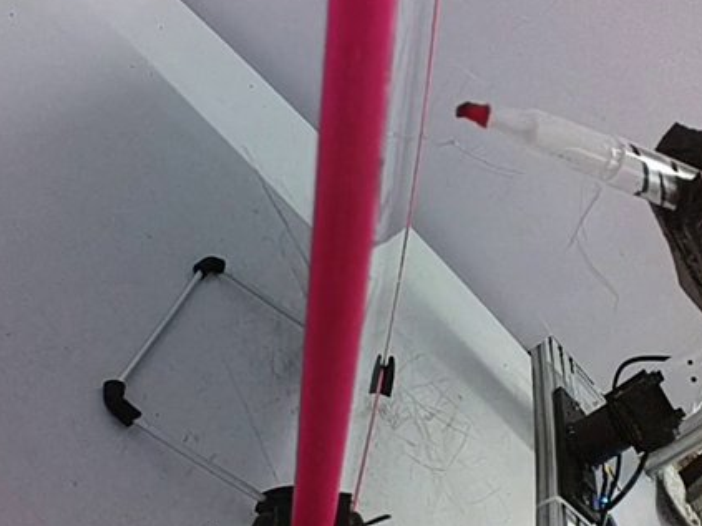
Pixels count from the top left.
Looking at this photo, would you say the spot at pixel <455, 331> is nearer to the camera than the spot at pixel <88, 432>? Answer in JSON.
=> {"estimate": false}
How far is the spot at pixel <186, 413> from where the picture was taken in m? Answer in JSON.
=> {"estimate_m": 0.298}
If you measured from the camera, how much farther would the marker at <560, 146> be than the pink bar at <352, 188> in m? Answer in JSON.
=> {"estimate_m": 0.044}
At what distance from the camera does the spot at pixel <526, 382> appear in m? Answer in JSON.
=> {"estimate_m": 0.691}
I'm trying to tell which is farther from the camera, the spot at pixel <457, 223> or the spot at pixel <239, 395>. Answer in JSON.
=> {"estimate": "spot at pixel <457, 223>"}
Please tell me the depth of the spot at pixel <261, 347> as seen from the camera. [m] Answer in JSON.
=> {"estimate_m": 0.379}
